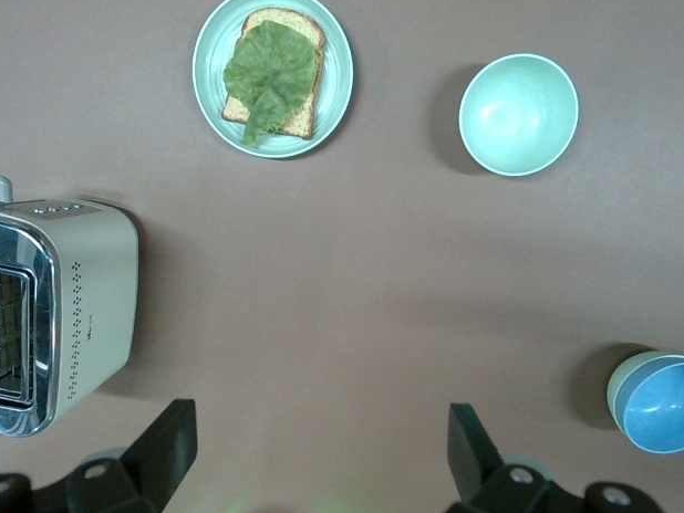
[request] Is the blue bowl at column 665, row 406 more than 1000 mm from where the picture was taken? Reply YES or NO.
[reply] NO
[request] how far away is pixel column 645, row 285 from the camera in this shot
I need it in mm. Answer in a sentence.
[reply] From the look of it, pixel column 645, row 285 is 572 mm from the camera.
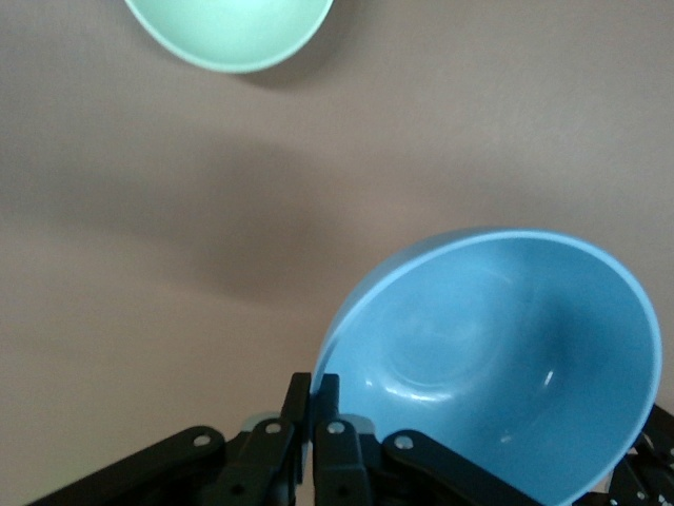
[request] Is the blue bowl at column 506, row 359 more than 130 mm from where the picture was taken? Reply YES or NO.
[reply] YES
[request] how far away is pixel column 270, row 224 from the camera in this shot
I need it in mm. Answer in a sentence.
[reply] From the look of it, pixel column 270, row 224 is 351 mm from the camera.
